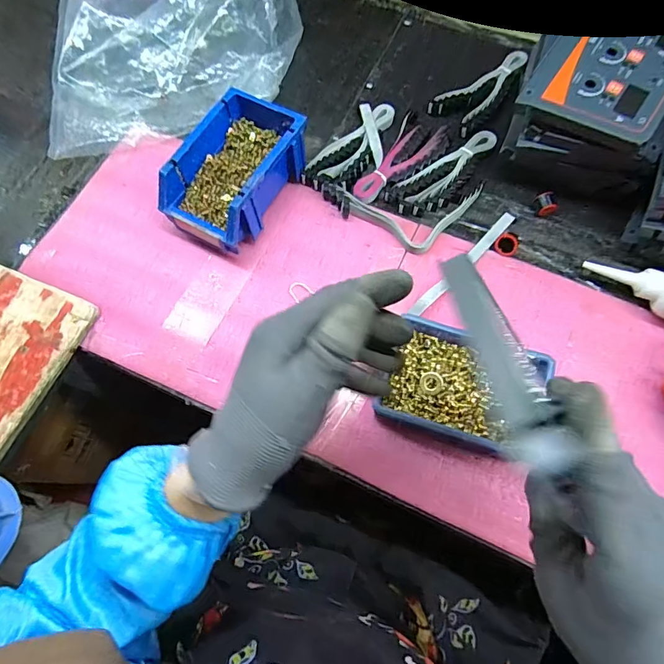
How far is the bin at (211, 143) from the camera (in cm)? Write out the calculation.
Edges: (278, 105), (187, 233)
True size across the view ≈ 17.4 cm
Size in pixels = sqrt((278 - 187)^2 + (233 - 105)^2) = 157 px
Focal length ≈ 430 px
Distance from the camera = focal length * true size / size in pixels = 430 * 17.4 / 157 = 47.7 cm
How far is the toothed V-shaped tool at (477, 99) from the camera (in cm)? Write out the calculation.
Edges: (446, 117), (521, 50)
True size across the view ≈ 12.9 cm
Size in pixels = sqrt((521 - 446)^2 + (117 - 50)^2) = 101 px
Distance from the camera = focal length * true size / size in pixels = 430 * 12.9 / 101 = 54.9 cm
